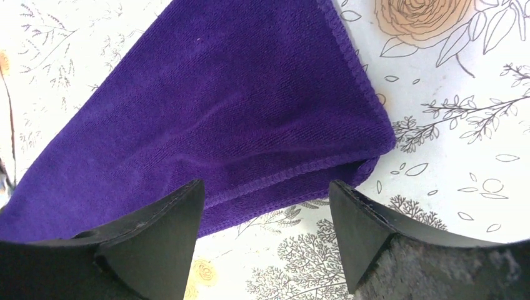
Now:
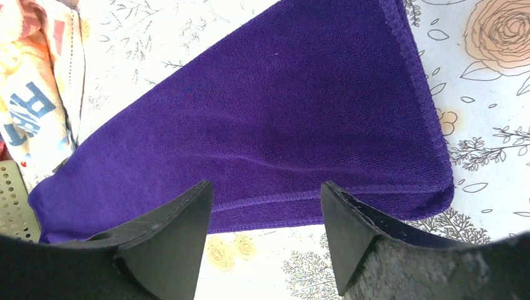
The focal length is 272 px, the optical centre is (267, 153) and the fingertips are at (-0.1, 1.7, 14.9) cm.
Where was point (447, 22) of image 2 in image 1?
[357, 1]
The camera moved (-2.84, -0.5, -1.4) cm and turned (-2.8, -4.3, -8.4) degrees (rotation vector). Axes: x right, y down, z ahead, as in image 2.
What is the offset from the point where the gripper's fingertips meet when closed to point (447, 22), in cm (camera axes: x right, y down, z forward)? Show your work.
In image 1: (357, 1)
Lens distortion: small
Without the rotation = (357, 1) rotated by (2.8, 4.3, 8.4) degrees = (407, -5)
Parallax in x = 407 - 447 = -40 px
Pixels from centre = 407 - 267 = 140 px
Depth = (focal length * move right - pixels from centre * move ahead) / parallax = (272 * (-2.84) - 140 * (-1.4)) / (-40) = (-772.48 - (-196)) / (-40) = -576.48 / (-40) = 14.4 cm
Right of the camera: about 9.7 cm
Down from the camera: about -7.0 cm
From the fingertips = (right, down, depth) - fingertips = (9.7, -7.0, 14.4) - (-0.1, 1.7, 14.9) = (9.8, -8.7, -0.5) cm
Would the fingertips close on that exact spot? no
